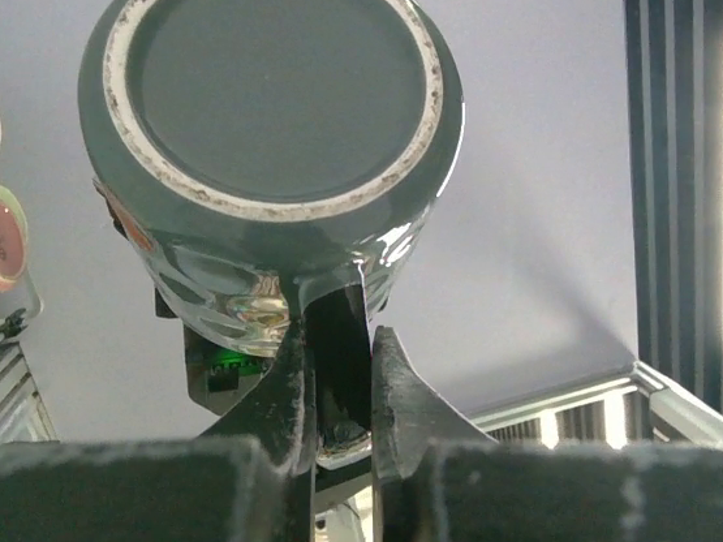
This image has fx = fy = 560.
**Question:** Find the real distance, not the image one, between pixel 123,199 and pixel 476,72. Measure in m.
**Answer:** around 0.728m

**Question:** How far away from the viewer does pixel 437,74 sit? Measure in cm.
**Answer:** around 12.2cm

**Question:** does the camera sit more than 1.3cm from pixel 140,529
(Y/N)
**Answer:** Y

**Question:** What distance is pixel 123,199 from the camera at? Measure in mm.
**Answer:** around 111mm

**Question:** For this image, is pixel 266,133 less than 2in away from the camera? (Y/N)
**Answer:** N

